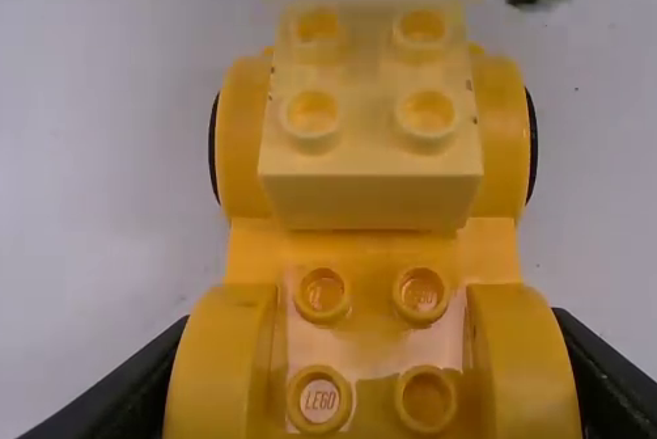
(1) how wide would u say the pale yellow brick is
Solution: Side to side, the width of the pale yellow brick is about 3.1 cm.
(2) Find the depth of the pale yellow brick.
Solution: The estimated depth of the pale yellow brick from the camera is 7.5 cm.
